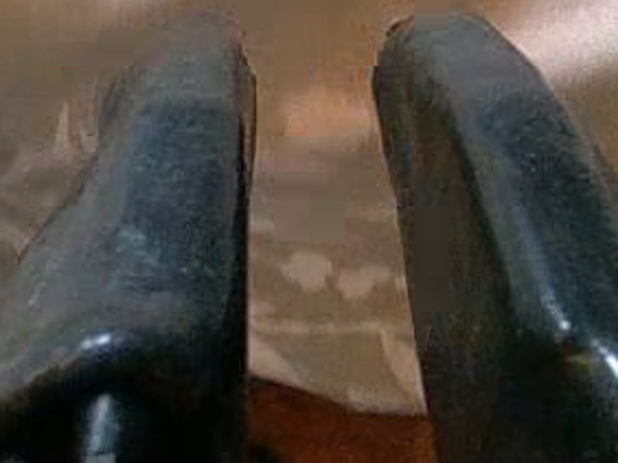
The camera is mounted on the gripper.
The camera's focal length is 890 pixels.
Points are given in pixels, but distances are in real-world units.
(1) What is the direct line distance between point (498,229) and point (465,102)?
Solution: 1.5 centimetres
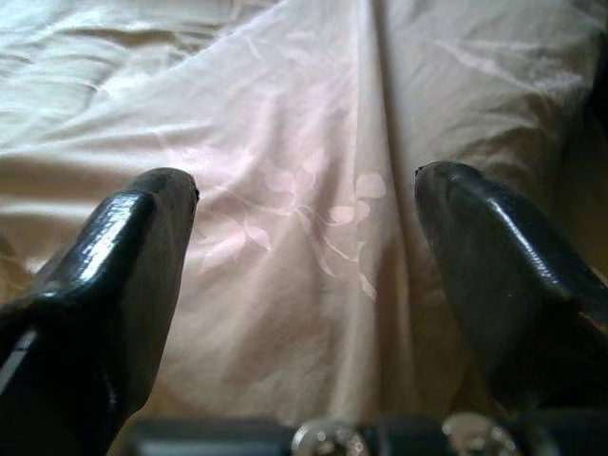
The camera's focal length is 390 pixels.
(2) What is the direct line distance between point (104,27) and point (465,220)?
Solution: 72.8 centimetres
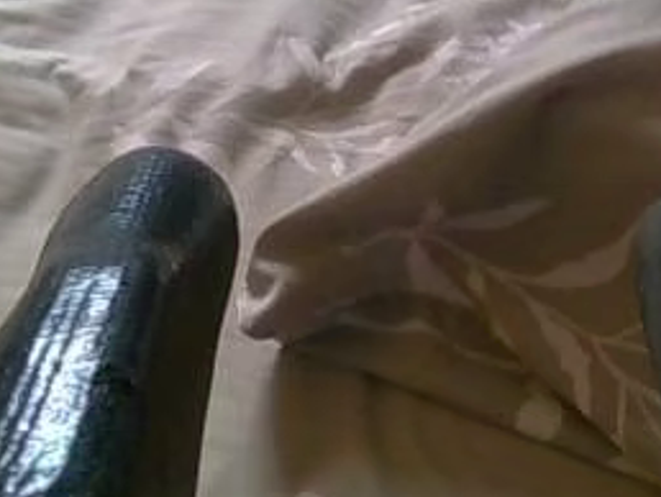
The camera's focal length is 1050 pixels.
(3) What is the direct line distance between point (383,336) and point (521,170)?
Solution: 8.4 centimetres
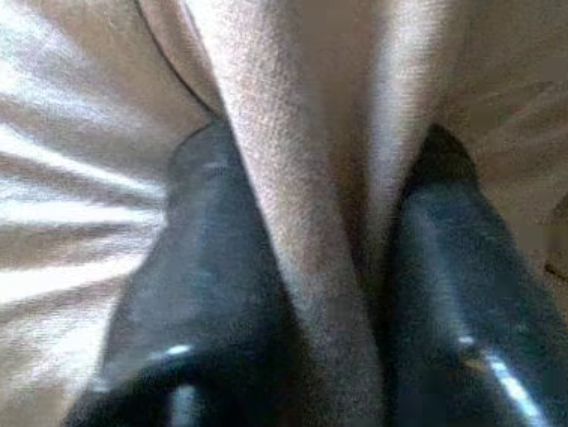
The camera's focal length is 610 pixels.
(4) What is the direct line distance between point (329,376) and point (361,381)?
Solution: 0.4 centimetres
